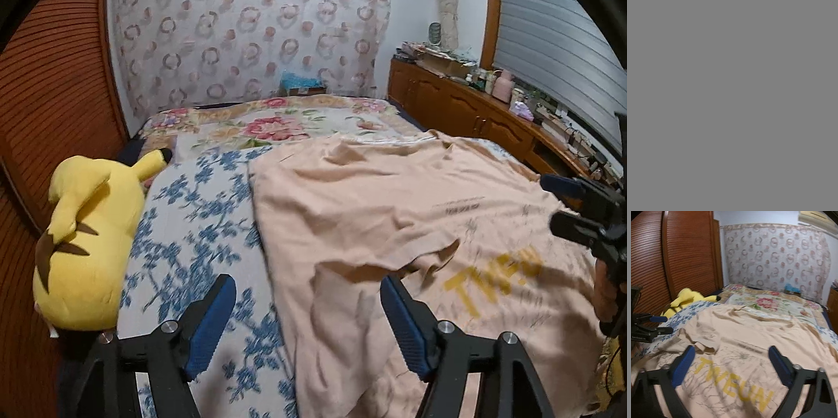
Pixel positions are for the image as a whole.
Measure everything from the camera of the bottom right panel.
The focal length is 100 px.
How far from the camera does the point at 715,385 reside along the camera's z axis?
0.513 ft

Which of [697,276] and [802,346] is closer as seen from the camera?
[802,346]

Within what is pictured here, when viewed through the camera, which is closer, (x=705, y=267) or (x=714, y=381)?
(x=714, y=381)

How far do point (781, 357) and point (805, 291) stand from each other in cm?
198.7

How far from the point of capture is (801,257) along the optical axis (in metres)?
1.247

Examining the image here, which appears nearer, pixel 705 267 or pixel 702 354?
pixel 702 354

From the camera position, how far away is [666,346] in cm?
21.9

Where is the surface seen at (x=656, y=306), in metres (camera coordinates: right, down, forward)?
(-0.685, -0.084, 0.665)

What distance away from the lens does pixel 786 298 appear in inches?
43.91

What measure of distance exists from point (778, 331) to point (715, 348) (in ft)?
0.626

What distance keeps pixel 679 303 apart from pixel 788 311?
0.949 metres

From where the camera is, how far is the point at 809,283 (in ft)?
4.524

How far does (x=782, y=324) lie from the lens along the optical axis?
30.2 centimetres

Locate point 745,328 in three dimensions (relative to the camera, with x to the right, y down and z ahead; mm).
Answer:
(35, 44, 302)

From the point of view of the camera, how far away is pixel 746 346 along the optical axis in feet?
0.796

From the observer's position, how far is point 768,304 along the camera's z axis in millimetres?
1011

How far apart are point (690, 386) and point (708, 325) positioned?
0.673 ft
